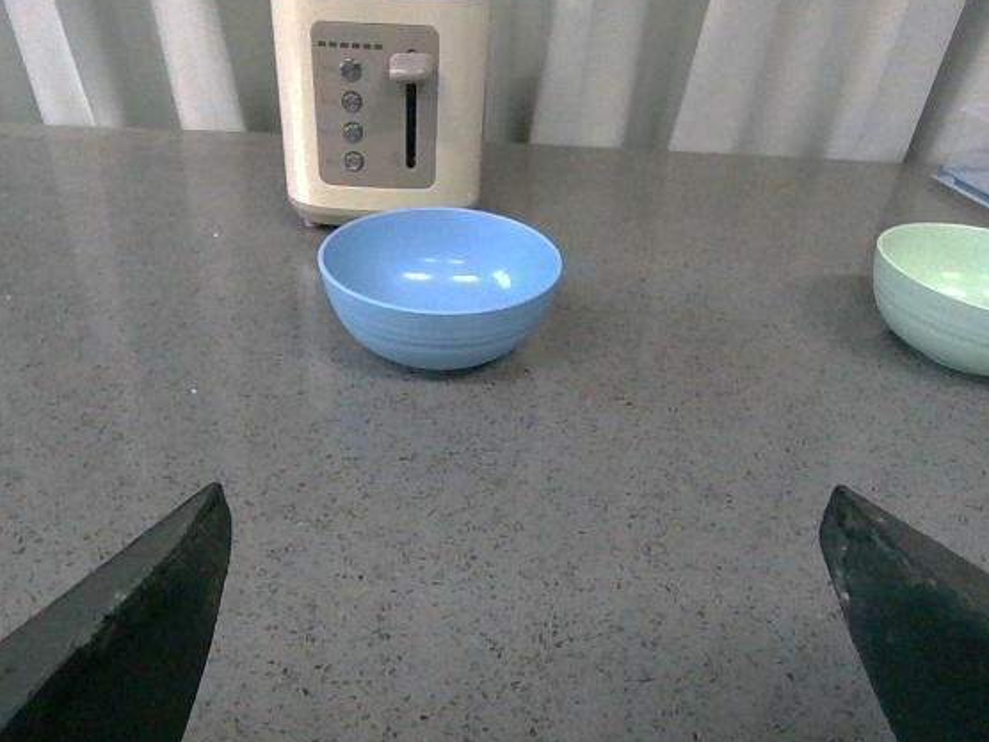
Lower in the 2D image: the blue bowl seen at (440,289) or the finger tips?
In the 2D image, the finger tips appear lower than the blue bowl seen at (440,289).

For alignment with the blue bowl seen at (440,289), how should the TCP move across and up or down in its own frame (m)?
To center the blue bowl seen at (440,289) on the tool axis, the gripper moves 0.016 m to the left and 0.116 m down.

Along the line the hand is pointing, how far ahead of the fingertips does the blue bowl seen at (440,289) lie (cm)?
The forward distance from the fingertips along the tool axis to the blue bowl seen at (440,289) is 33.4 cm.

